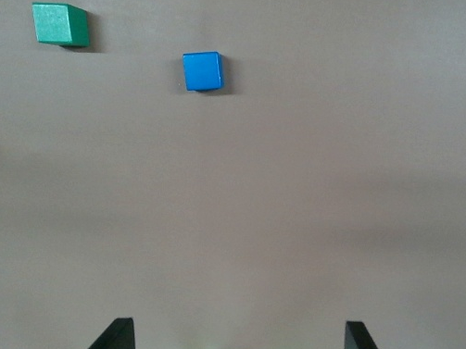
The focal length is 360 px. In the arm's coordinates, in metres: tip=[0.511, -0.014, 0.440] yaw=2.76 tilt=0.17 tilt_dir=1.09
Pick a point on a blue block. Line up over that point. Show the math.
Blue block: pixel (204, 69)
Where the gripper would land: (262, 157)
Error right in the picture ≈ -0.080 m
Error up in the picture ≈ 0.135 m
Picture right, in the arm's axes = (cos(yaw), sin(yaw)) = (cos(2.76), sin(2.76)) = (-0.928, 0.372)
Picture up, in the arm's axes = (-sin(yaw), cos(yaw)) = (-0.372, -0.928)
Move = error right × picture right + error up × picture up = -0.080 × (-0.928, 0.372) + 0.135 × (-0.372, -0.928) = (0.024, -0.155) m
New position = tip + move = (0.511, -0.014) + (0.024, -0.155) = (0.535, -0.169) m
Length of the move = √(0.024² + (-0.155)²) = 0.157 m
Already lined up (within 0.02 m)? 0.157 ≥ 0.02, so no
